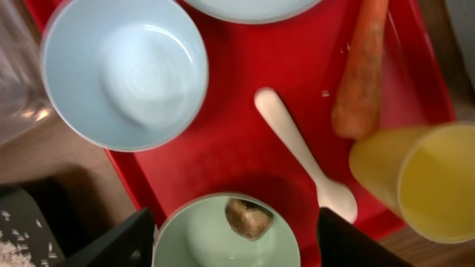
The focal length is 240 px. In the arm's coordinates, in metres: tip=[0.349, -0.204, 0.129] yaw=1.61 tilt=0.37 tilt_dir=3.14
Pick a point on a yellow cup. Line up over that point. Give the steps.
Yellow cup: pixel (429, 196)
Spot straight below the gripper: (234, 158)
Error right in the picture ~ 0.147 m
Error up in the picture ~ -0.020 m
Picture right, in the arm's axes = (cos(yaw), sin(yaw)) = (cos(1.61), sin(1.61)) = (-0.039, 0.999)
Picture up, in the arm's axes = (-sin(yaw), cos(yaw)) = (-0.999, -0.039)
Move = error right * picture right + error up * picture up = 0.147 * (-0.039, 0.999) + (-0.020) * (-0.999, -0.039) = (0.014, 0.148) m
New position = tip + move = (0.349, -0.204) + (0.014, 0.148) = (0.363, -0.056) m
Distance to move = sqrt(0.014**2 + 0.148**2) = 0.149 m
Lined up already (within 0.02 m)? 0.149 >= 0.02, so no
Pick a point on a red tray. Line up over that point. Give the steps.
Red tray: pixel (228, 156)
Spot straight below the gripper: (234, 158)
Error right in the picture ~ -0.006 m
Error up in the picture ~ 0.002 m
Picture right, in the arm's axes = (cos(yaw), sin(yaw)) = (cos(1.61), sin(1.61)) = (-0.039, 0.999)
Picture up, in the arm's axes = (-sin(yaw), cos(yaw)) = (-0.999, -0.039)
Move = error right * picture right + error up * picture up = -0.006 * (-0.039, 0.999) + 0.002 * (-0.999, -0.039) = (-0.002, -0.006) m
New position = tip + move = (0.349, -0.204) + (-0.002, -0.006) = (0.347, -0.210) m
Distance to move = sqrt((-0.002)**2 + (-0.006)**2) = 0.006 m
Lined up already (within 0.02 m)? 0.006 < 0.02, so yes
